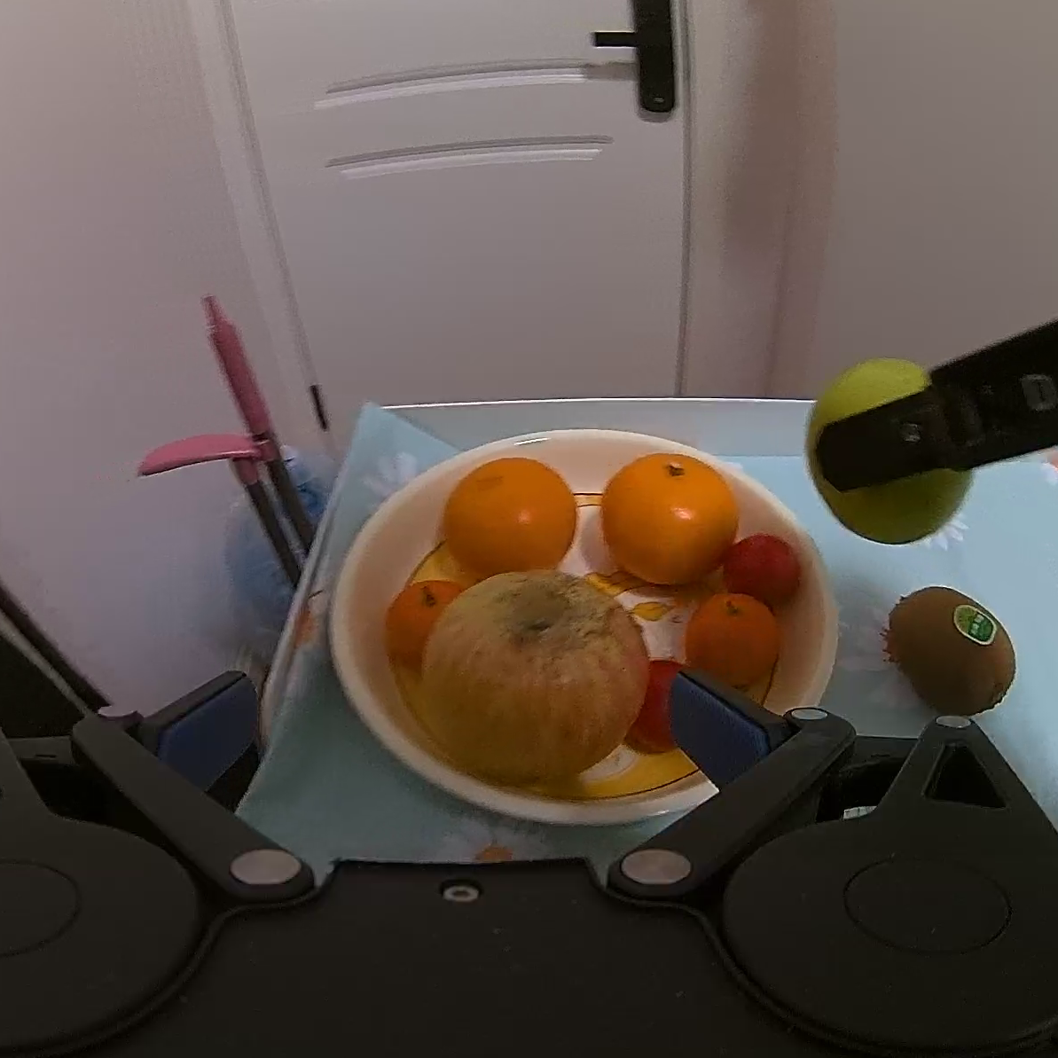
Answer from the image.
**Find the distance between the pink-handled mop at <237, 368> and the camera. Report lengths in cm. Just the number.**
45.6

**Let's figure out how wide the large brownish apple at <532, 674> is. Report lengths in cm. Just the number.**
7.3

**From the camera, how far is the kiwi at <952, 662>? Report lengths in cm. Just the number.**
20.7

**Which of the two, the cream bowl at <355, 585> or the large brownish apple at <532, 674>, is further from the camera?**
cream bowl

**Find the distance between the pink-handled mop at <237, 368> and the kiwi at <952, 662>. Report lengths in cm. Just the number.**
47.0

